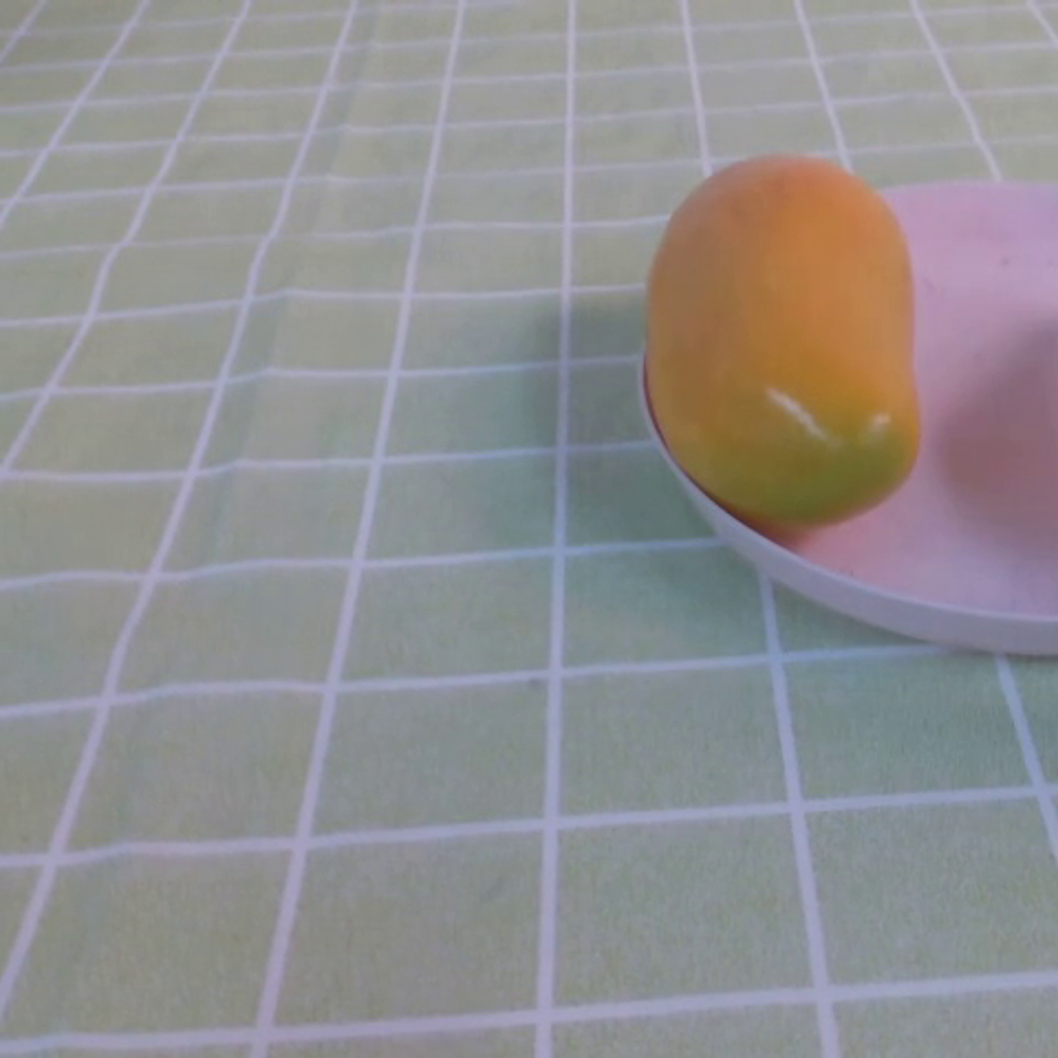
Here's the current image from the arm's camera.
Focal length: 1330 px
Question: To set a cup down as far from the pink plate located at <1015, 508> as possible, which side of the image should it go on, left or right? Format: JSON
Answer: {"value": "left"}

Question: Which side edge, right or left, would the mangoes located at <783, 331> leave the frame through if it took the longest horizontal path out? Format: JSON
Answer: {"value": "left"}

